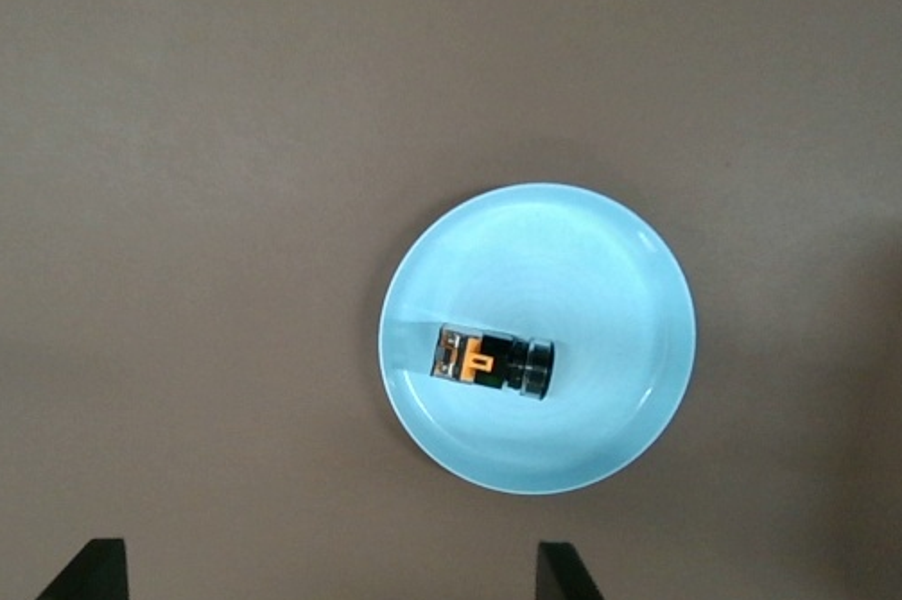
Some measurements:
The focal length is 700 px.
The distance between the camera and the blue plate comes out to 41.9 centimeters.
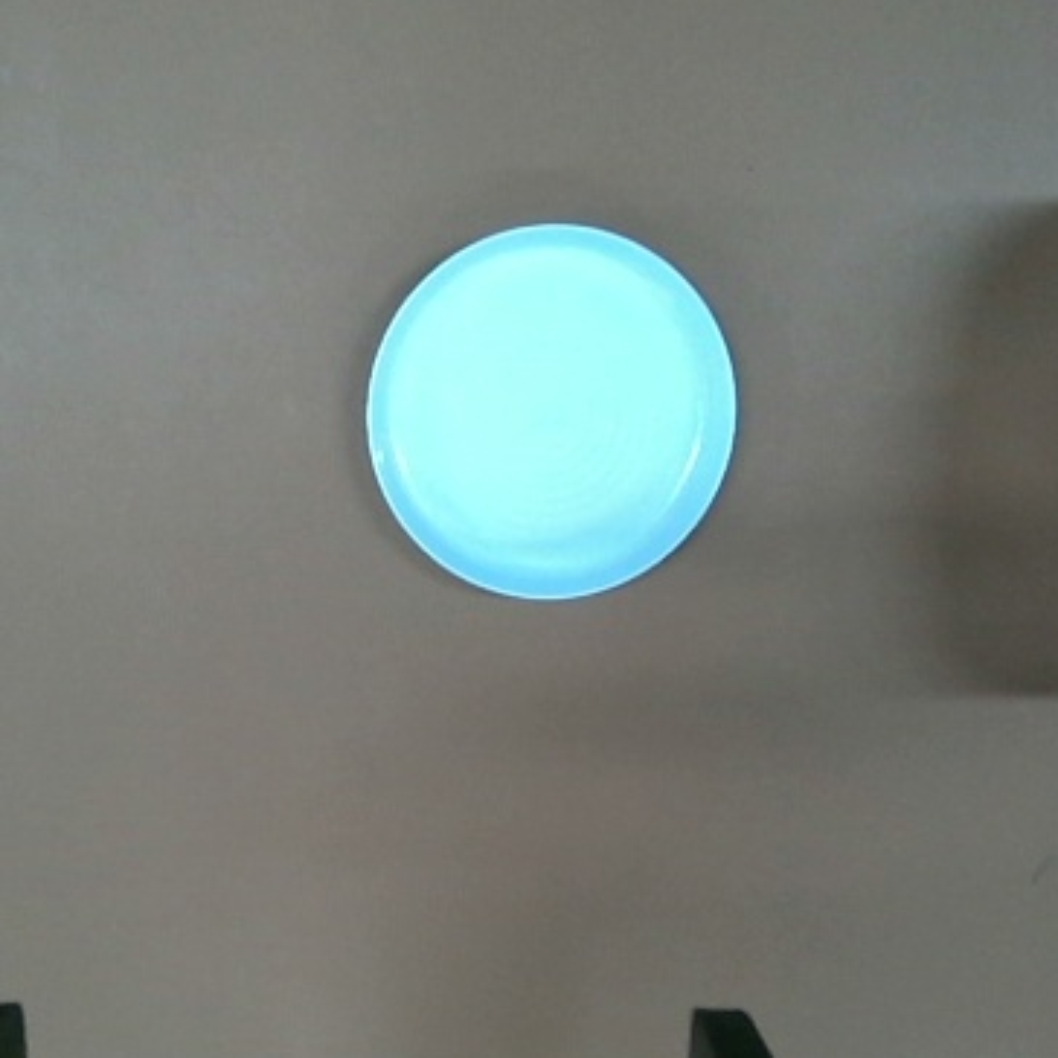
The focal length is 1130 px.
The distance between the camera and the blue plate comes out to 58.0 centimeters.
